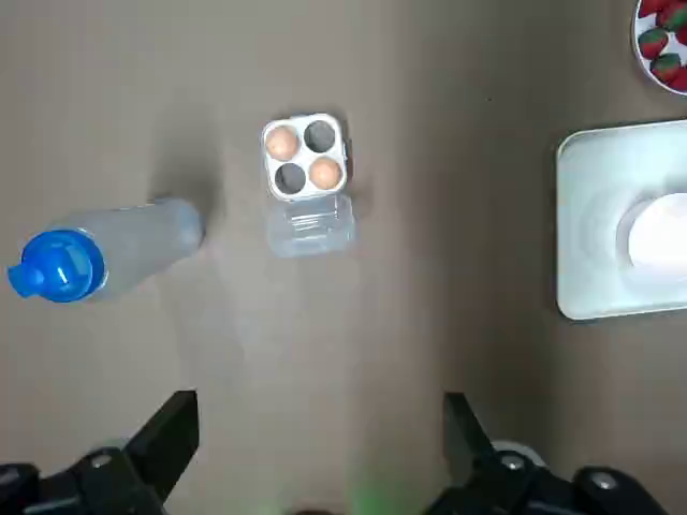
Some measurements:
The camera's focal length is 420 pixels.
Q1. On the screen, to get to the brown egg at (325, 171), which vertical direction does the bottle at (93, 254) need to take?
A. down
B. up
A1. B. up

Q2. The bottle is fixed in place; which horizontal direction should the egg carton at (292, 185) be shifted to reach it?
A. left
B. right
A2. A. left

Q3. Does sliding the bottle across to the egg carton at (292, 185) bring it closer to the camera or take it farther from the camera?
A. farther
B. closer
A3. A. farther

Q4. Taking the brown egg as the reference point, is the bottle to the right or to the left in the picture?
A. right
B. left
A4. B. left

